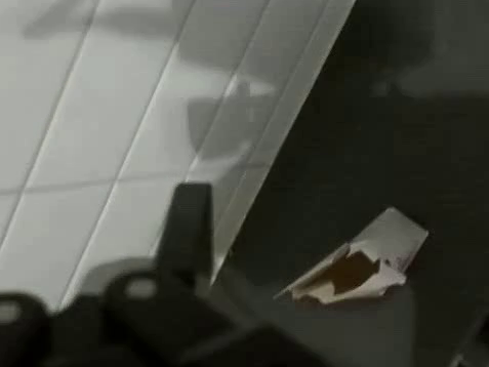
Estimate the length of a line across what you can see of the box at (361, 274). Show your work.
Actual size ≈ 4.4 cm
Edge pixels: (341, 247), (379, 297)
Apparent size = sqrt((379 - 341)^2 + (297 - 247)^2) = 63 px
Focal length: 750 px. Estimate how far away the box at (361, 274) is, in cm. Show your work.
Depth = focal length * actual size / apparent size = 750 * 4.4 / 63 = 52.4 cm
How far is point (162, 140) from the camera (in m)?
0.499
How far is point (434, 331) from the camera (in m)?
0.555
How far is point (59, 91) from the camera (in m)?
0.412
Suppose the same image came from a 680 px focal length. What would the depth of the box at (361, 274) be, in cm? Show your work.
Depth = focal length * actual size / apparent size = 680 * 4.4 / 63 = 47.5 cm
